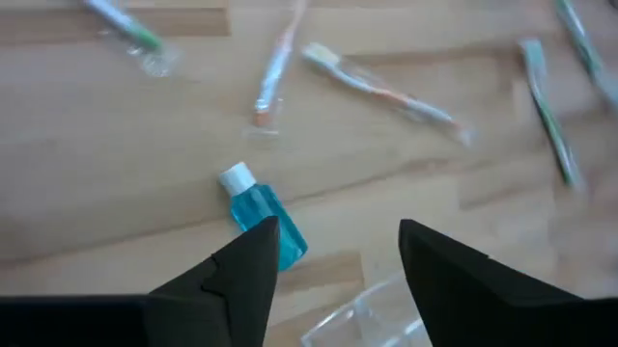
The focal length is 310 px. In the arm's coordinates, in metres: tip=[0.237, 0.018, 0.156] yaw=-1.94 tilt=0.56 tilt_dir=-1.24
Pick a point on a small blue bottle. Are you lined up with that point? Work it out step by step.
Small blue bottle: pixel (256, 203)
Spot straight below the gripper: (245, 203)
Error right in the image ≈ 0.009 m
Error up in the image ≈ -0.001 m
Image right, in the arm's axes = (cos(yaw), sin(yaw)) = (cos(-1.94), sin(-1.94)) = (-0.361, -0.933)
Image up, in the arm's axes = (-sin(yaw), cos(yaw)) = (0.933, -0.361)
Move = error right × image right + error up × image up = 0.009 × (-0.361, -0.933) + (-0.001) × (0.933, -0.361) = (-0.004, -0.008) m
New position = tip + move = (0.237, 0.018) + (-0.004, -0.008) = (0.233, 0.010) m
Length of the move = √((-0.004)² + (-0.008)²) = 0.009 m
Lined up (within 0.02 m)? 0.009 < 0.02, so yes
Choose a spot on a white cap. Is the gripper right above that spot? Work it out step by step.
White cap: pixel (237, 178)
Spot straight below the gripper: (245, 203)
Error right in the image ≈ -0.004 m
Error up in the image ≈ 0.019 m
Image right, in the arm's axes = (cos(yaw), sin(yaw)) = (cos(-1.94), sin(-1.94)) = (-0.361, -0.933)
Image up, in the arm's axes = (-sin(yaw), cos(yaw)) = (0.933, -0.361)
Move = error right × image right + error up × image up = -0.004 × (-0.361, -0.933) + 0.019 × (0.933, -0.361) = (0.019, -0.003) m
New position = tip + move = (0.237, 0.018) + (0.019, -0.003) = (0.256, 0.015) m
Length of the move = √(0.019² + (-0.003)²) = 0.019 m
Lined up (within 0.02 m)? 0.019 < 0.02, so yes
